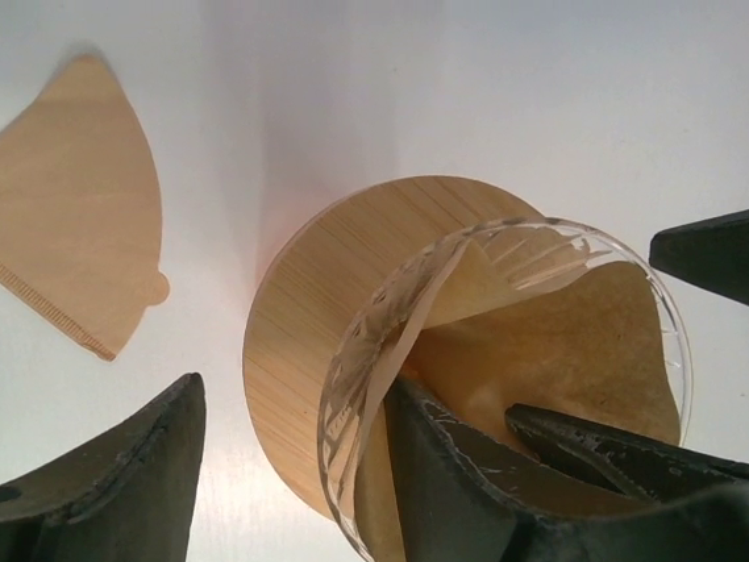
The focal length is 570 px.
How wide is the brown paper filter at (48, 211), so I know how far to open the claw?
Approximately 11.2 cm.
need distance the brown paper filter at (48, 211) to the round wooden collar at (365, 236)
roughly 19.1 cm
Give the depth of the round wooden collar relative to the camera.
Its depth is about 17.2 cm.
